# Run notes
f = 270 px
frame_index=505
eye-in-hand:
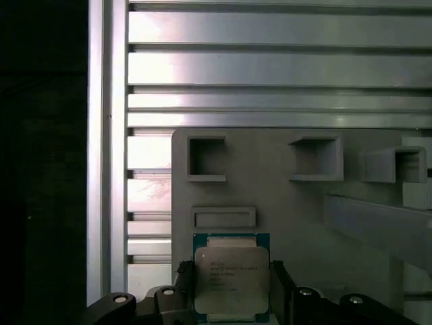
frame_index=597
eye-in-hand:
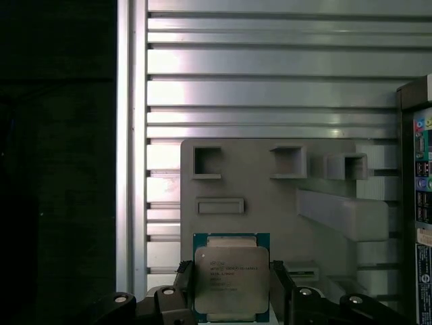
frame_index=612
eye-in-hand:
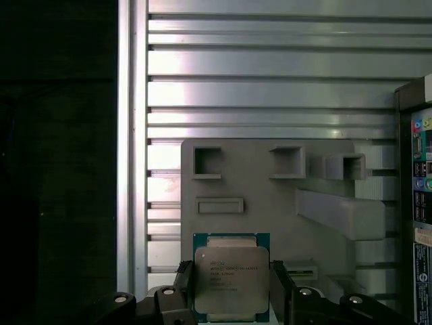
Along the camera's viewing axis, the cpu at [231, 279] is 0.145 meters out.
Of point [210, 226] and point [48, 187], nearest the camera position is point [210, 226].
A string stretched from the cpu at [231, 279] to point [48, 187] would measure 1.251 meters.
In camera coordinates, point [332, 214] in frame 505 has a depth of 0.236 meters.
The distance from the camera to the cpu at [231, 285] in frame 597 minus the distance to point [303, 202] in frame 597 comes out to -0.159 meters.
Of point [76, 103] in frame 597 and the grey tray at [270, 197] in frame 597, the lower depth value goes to the grey tray at [270, 197] in frame 597.
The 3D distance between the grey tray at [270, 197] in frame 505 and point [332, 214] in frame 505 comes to 0.056 meters.
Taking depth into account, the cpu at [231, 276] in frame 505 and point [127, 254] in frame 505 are 0.139 meters apart.
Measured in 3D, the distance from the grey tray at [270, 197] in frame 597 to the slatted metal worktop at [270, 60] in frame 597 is 0.171 meters.
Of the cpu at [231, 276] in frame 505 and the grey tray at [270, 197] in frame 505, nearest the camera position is the cpu.
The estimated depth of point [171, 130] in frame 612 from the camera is 0.337 meters.
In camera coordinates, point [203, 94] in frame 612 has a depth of 0.338 meters.
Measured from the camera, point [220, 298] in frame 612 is 0.145 meters away.
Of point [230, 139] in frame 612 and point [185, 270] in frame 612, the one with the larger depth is point [230, 139] in frame 612.
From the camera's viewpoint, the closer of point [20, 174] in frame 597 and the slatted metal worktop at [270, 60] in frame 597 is the slatted metal worktop at [270, 60] in frame 597.
